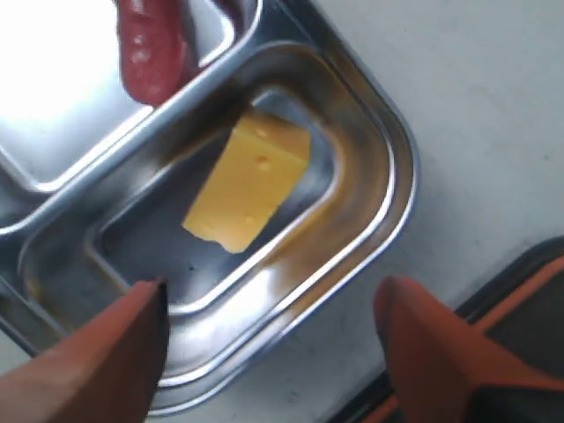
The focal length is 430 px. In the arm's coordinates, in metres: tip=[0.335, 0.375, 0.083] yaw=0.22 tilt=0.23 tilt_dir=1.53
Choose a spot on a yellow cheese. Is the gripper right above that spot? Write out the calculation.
Yellow cheese: pixel (263, 162)
Spot straight below the gripper: (264, 232)
Offset right in the image ~ -0.003 m
Offset up in the image ~ 0.037 m
Image right, in the arm's axes = (cos(yaw), sin(yaw)) = (cos(0.22), sin(0.22)) = (0.976, 0.218)
Image up, in the arm's axes = (-sin(yaw), cos(yaw)) = (-0.218, 0.976)
Move = offset right * image right + offset up * image up = -0.003 * (0.976, 0.218) + 0.037 * (-0.218, 0.976) = (-0.011, 0.035) m
Target = tip + move = (0.335, 0.375) + (-0.011, 0.035) = (0.324, 0.410) m
Distance to move = sqrt((-0.011)**2 + 0.035**2) = 0.037 m
Lined up (within 0.02 m)? 0.037 >= 0.02, so no
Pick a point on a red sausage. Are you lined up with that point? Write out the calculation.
Red sausage: pixel (157, 59)
Spot straight below the gripper: (264, 232)
Offset right in the image ~ -0.046 m
Offset up in the image ~ 0.077 m
Image right, in the arm's axes = (cos(yaw), sin(yaw)) = (cos(0.22), sin(0.22)) = (0.976, 0.218)
Image up, in the arm's axes = (-sin(yaw), cos(yaw)) = (-0.218, 0.976)
Move = offset right * image right + offset up * image up = -0.046 * (0.976, 0.218) + 0.077 * (-0.218, 0.976) = (-0.062, 0.065) m
Target = tip + move = (0.335, 0.375) + (-0.062, 0.065) = (0.273, 0.440) m
Distance to move = sqrt((-0.062)**2 + 0.065**2) = 0.090 m
Lined up (within 0.02 m)? 0.090 >= 0.02, so no
